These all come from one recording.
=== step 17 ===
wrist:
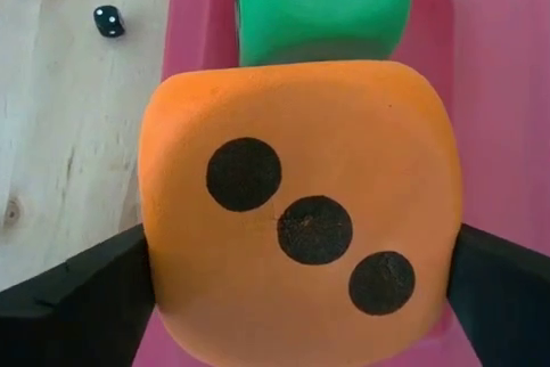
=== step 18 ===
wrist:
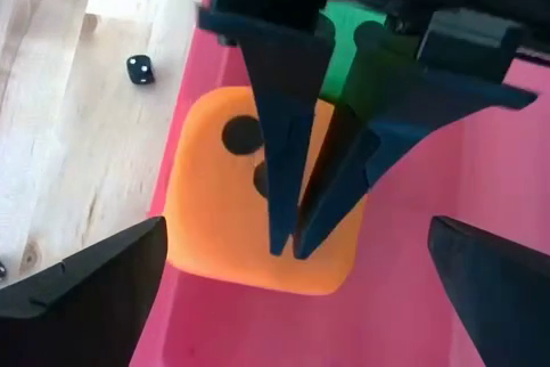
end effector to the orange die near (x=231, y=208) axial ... 3.1 cm.
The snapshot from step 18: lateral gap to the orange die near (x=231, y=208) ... Left: 2.4 cm.
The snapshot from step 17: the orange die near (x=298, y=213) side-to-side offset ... Left: 0.3 cm.
